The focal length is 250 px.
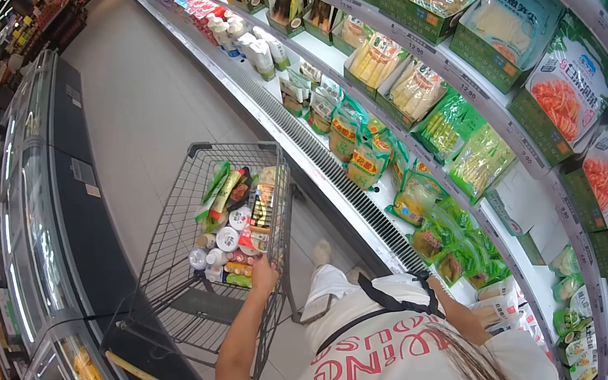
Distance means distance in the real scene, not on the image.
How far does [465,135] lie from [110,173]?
260.9 cm

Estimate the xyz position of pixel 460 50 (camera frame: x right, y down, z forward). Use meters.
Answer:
(0.278, -0.244, 0.328)

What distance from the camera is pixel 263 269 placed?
24.39 inches

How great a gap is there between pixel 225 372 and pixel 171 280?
649 millimetres

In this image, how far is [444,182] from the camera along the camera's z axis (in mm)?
631

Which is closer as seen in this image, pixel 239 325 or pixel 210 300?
pixel 239 325

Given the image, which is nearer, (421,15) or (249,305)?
(421,15)

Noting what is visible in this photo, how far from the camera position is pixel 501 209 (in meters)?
0.514

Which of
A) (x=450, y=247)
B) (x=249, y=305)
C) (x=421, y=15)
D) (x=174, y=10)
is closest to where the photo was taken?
(x=421, y=15)

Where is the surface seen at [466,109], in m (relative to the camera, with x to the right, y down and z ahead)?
(0.443, -0.221, 0.557)

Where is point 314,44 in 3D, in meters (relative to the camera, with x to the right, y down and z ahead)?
(0.045, -0.522, 0.797)

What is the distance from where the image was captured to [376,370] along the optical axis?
20.7 cm

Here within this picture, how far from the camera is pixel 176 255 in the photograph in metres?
0.883

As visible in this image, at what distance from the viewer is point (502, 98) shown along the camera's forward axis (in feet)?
1.024

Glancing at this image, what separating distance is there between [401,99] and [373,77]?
0.336ft

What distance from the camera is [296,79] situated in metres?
0.991

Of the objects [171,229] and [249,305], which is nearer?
[249,305]

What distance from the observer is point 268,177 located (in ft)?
3.200

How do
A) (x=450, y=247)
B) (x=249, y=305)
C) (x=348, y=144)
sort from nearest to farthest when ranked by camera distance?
1. (x=249, y=305)
2. (x=450, y=247)
3. (x=348, y=144)

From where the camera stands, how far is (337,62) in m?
0.761

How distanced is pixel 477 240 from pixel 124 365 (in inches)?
48.84

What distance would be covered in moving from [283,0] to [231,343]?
38.69 inches

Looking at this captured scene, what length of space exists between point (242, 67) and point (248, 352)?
50.91 inches
